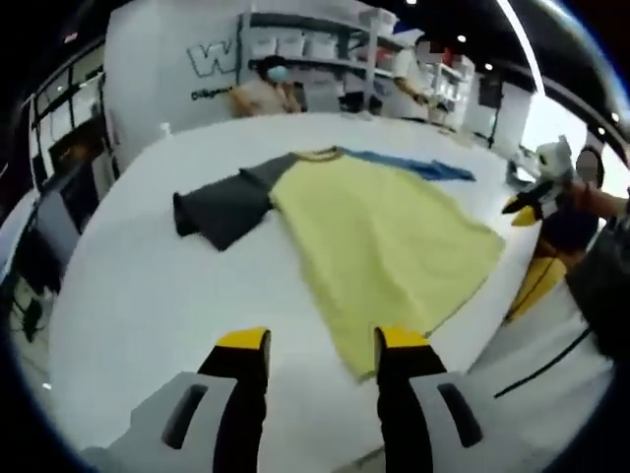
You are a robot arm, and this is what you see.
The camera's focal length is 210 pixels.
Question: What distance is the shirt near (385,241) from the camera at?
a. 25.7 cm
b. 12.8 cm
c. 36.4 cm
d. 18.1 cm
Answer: a

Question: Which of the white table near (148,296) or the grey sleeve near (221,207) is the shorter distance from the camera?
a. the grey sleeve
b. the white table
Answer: b

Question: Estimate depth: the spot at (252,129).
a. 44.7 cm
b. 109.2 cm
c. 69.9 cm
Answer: c

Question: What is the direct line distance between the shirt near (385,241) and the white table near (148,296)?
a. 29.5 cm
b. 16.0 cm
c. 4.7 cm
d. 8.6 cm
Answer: a

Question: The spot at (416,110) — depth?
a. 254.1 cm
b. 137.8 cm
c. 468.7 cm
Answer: b

